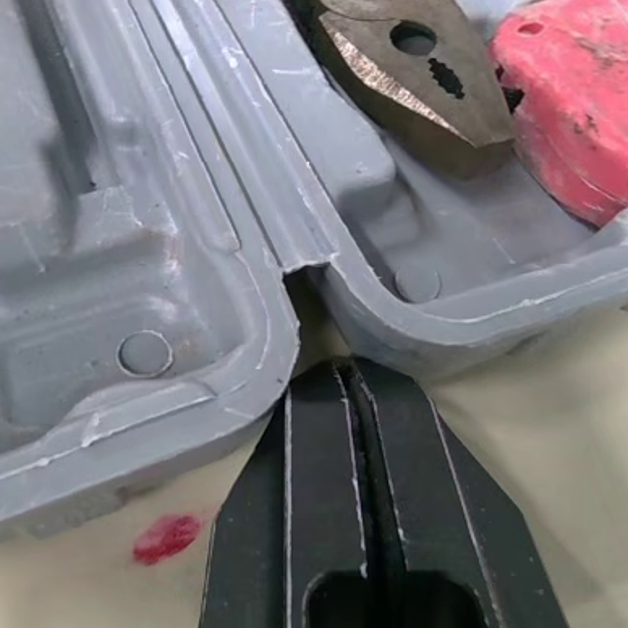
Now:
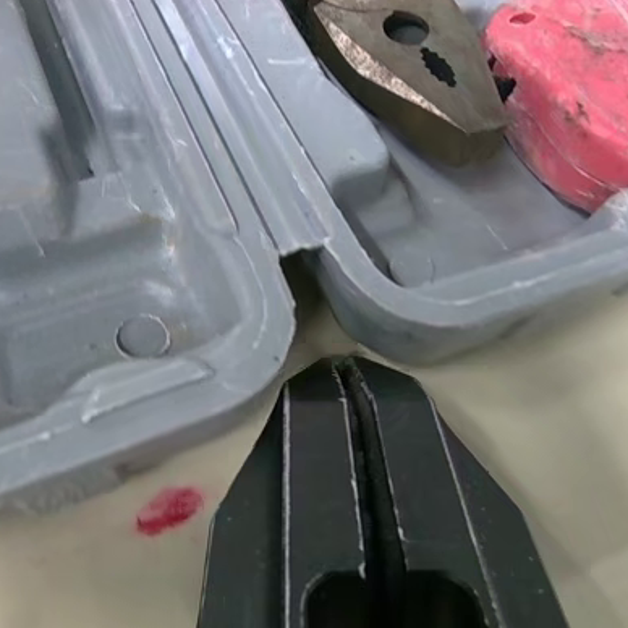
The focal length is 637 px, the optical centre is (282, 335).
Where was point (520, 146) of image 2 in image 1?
[528, 158]
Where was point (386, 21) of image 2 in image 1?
[393, 31]
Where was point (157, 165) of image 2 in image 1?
[160, 179]
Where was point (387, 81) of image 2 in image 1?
[394, 92]
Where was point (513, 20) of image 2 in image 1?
[522, 30]
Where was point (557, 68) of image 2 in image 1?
[566, 80]
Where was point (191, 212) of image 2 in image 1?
[193, 229]
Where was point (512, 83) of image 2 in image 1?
[520, 94]
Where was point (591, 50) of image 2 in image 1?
[600, 62]
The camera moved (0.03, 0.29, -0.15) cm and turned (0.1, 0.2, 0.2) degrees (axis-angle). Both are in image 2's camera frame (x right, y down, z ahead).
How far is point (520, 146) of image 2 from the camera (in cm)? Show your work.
Match in image 1: (528, 158)
Lens distortion: small
Without the rotation = (528, 158) rotated by (-0.1, -0.2, -0.2) degrees = (525, 159)
Disparity in y = 159 - 146 = 13 px
Pixels from centre = 159 - 335 = -176 px
Depth = (focal length × move down - pixels from centre × move ahead) / disparity = (637 × 0.29 - (-176) × (-0.15)) / 13 = (184.73 - 26.4) / 13 = 158.33 / 13 = 12.2 cm
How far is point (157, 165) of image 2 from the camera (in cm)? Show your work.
Match in image 1: (160, 179)
Lens distortion: small
Without the rotation = (160, 179) rotated by (-0.1, -0.2, -0.2) degrees = (157, 181)
Disparity in y = 181 - 165 = 16 px
Pixels from centre = 181 - 335 = -154 px
Depth = (focal length × move down - pixels from centre × move ahead) / disparity = (637 × 0.29 - (-154) × (-0.15)) / 16 = (184.73 - 23.1) / 16 = 161.63 / 16 = 10.1 cm
